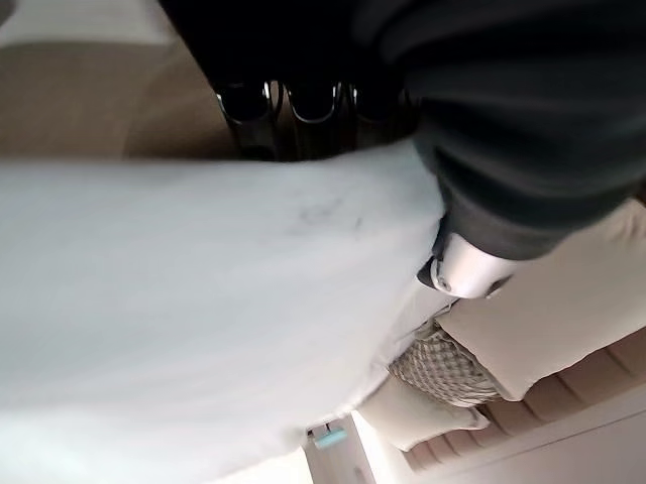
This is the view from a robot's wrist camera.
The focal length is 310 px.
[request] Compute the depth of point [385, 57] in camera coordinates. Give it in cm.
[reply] 6.8 centimeters
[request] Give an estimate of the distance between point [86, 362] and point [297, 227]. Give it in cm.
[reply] 9.4 centimeters
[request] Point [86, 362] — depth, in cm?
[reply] 11.6 centimeters
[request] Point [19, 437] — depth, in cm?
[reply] 14.5 centimeters
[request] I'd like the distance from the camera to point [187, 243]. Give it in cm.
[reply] 9.7 centimeters
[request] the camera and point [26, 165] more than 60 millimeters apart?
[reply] yes
